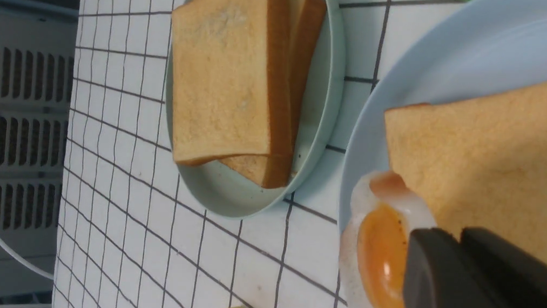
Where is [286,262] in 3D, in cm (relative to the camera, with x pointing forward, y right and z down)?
(33.3, 0.9, 7.4)

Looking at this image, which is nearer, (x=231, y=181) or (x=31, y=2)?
(x=231, y=181)

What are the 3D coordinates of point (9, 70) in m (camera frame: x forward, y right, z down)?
(0.864, -0.472, -0.149)

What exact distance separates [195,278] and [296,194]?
0.498 ft

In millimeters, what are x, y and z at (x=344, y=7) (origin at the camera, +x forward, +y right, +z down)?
(298, 43, -89)

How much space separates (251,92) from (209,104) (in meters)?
0.047

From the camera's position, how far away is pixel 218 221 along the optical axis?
1.312 feet

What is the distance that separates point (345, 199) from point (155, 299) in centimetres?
29.1

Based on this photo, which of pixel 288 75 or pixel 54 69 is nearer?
pixel 288 75

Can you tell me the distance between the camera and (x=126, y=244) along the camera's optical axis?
53.2 cm

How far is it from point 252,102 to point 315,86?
40 mm

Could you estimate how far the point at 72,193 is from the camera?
0.671 m

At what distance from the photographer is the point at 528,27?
0.200 metres

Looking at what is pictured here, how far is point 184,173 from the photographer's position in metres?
0.385

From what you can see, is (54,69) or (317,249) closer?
(317,249)

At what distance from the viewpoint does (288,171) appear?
1.024 feet

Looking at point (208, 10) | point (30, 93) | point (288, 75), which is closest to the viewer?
point (288, 75)

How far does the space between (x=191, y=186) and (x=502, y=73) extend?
9.29 inches

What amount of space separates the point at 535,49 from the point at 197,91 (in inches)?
8.50

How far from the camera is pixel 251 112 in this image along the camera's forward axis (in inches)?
11.88

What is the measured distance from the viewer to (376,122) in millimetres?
246

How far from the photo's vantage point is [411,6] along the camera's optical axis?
261 millimetres

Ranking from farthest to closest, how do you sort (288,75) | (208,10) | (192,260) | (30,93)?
(30,93) > (192,260) > (208,10) > (288,75)
